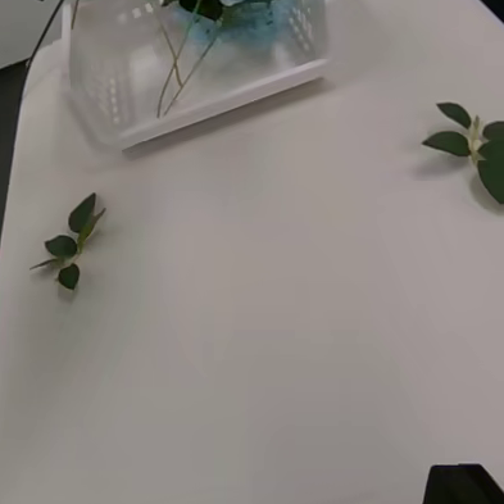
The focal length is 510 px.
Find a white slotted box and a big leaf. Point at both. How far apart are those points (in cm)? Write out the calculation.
White slotted box: pixel (118, 59), depth ≈ 86.0 cm
Big leaf: pixel (459, 145), depth ≈ 53.5 cm
Offset in the image plane ≈ 45.7 cm
Depth offset = 86.0 - 53.5 = 32.5 cm
Distance = √(offset in the image plane² + depth offset²) = √(45.7² + 32.5²) = 56.1 cm
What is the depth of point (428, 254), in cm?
49.7
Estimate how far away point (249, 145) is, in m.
0.664
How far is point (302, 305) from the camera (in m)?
0.508
